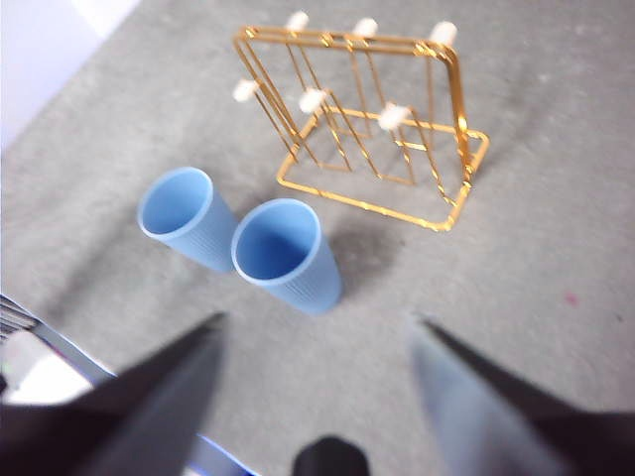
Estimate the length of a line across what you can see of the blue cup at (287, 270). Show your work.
Physical size ≈ 11.4 cm
Endpoints: (261, 205), (305, 312)
Size in the image = √((305 - 261)² + (312 - 205)²) = 116 px
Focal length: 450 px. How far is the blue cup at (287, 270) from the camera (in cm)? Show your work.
Depth = focal length × physical size / size in the image = 450 × 11.4 / 116 = 44.2 cm
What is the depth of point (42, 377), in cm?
52.2
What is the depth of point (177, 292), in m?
0.525
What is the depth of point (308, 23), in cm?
70.5
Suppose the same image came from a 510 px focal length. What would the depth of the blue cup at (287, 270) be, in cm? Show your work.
Depth = focal length × physical size / size in the image = 510 × 11.4 / 116 = 50.1 cm
